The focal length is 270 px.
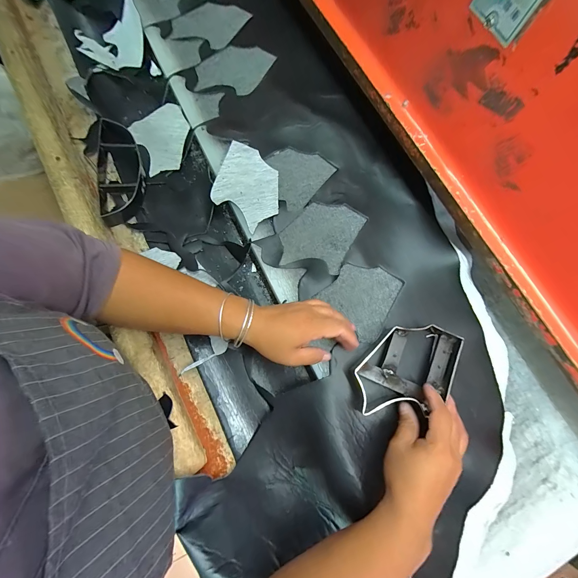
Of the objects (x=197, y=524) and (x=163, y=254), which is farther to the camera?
(x=163, y=254)

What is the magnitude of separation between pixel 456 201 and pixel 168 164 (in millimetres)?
453

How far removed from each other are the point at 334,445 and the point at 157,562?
0.21 meters

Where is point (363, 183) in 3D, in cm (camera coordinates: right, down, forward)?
(12.2, -17.4, 44.7)

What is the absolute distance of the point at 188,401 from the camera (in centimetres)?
37.9

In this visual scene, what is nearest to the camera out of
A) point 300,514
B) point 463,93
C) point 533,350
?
point 463,93

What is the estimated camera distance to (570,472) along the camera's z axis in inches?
14.17

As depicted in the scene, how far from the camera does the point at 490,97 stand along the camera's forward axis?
29.4cm

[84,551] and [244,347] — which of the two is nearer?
[84,551]

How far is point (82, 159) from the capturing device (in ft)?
1.44

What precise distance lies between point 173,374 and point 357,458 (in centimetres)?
26.9

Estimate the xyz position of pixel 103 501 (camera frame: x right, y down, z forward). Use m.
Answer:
(-0.124, 0.142, 0.182)

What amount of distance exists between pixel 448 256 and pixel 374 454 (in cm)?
30.3

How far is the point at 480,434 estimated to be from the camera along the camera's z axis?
0.36 meters

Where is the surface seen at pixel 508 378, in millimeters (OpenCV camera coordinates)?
(311, 128, 386)

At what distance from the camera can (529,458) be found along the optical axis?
0.36 metres

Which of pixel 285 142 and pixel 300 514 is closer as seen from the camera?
pixel 300 514

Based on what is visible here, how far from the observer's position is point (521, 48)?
252 mm

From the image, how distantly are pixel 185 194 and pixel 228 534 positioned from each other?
493mm

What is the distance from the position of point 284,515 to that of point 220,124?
58.7cm

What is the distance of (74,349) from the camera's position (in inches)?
8.07

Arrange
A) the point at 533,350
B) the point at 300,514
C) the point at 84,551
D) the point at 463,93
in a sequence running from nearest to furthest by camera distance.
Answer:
1. the point at 84,551
2. the point at 463,93
3. the point at 300,514
4. the point at 533,350

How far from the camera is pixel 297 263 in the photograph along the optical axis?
412 millimetres
